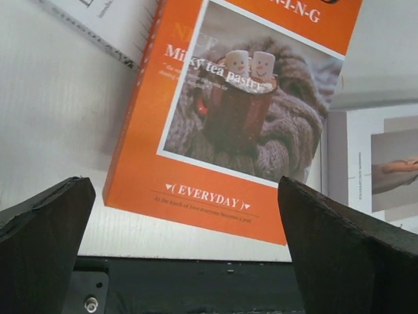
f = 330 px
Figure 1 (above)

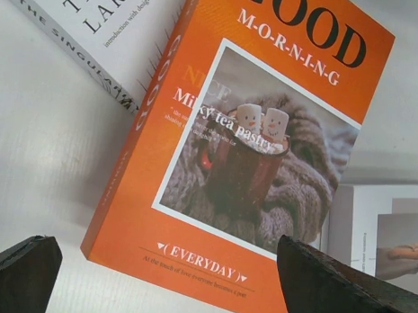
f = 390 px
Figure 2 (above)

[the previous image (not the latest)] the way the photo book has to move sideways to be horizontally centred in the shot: left.
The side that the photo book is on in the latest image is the right.
